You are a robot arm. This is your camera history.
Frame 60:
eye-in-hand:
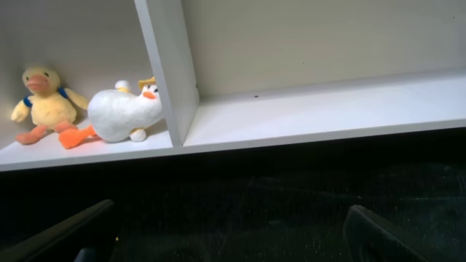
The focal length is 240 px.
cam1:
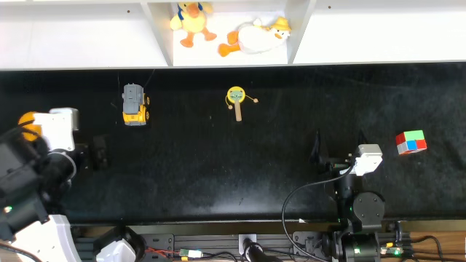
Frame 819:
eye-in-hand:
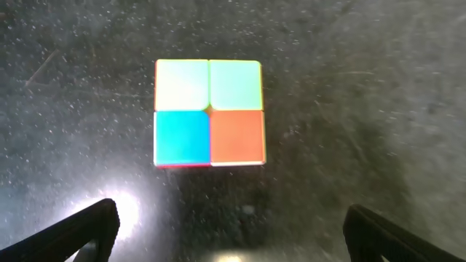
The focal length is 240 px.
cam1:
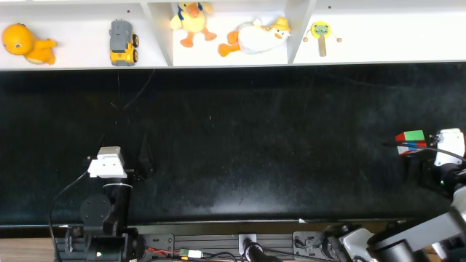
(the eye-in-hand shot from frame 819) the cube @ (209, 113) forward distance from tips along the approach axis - 1 in.
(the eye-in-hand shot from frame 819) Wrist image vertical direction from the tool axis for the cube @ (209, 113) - Up.
